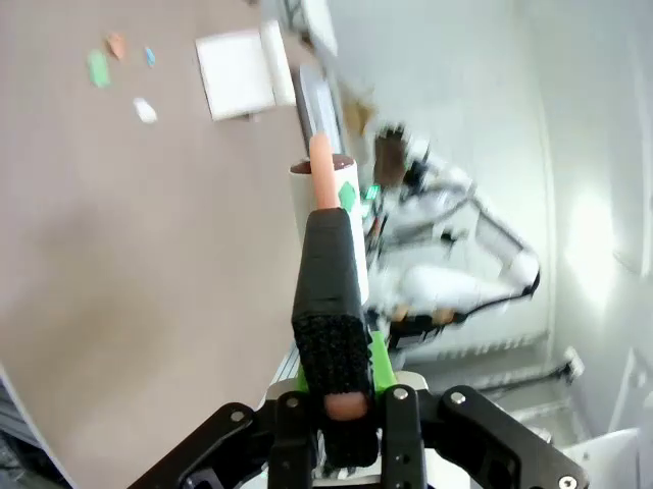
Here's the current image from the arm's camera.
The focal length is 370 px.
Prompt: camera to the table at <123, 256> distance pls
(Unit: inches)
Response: 10.2

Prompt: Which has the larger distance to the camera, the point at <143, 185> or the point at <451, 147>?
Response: point at <451, 147>

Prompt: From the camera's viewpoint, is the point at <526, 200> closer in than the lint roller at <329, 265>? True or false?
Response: False

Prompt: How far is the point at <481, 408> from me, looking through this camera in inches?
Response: 3.9

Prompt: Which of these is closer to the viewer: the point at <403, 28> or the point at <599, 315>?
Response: point at <599, 315>

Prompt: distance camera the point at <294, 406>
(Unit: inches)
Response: 4.1

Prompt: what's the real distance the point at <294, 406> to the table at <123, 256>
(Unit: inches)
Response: 8.8

